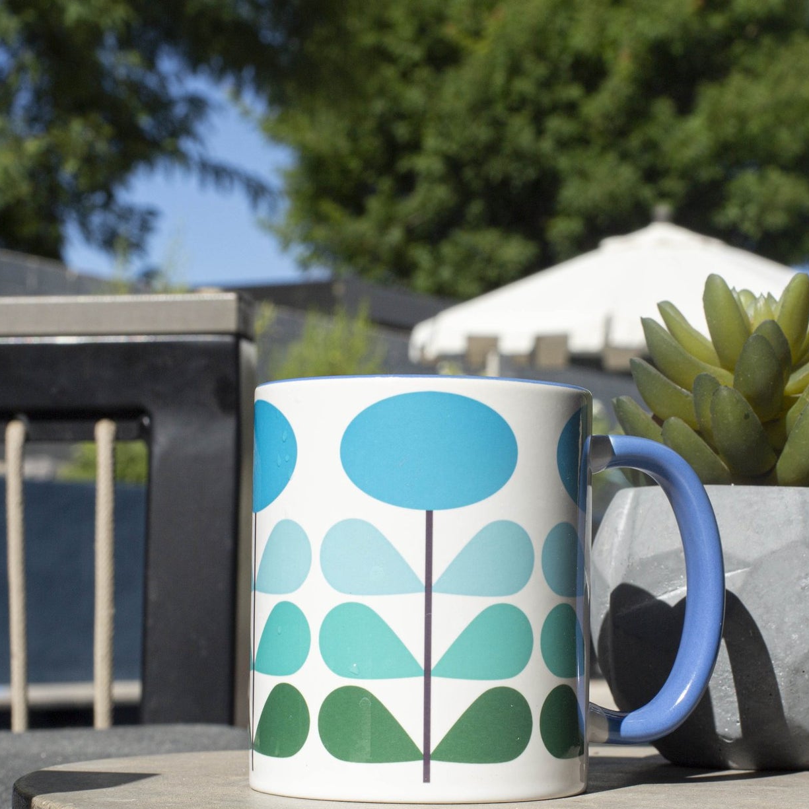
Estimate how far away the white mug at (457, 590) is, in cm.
54.1
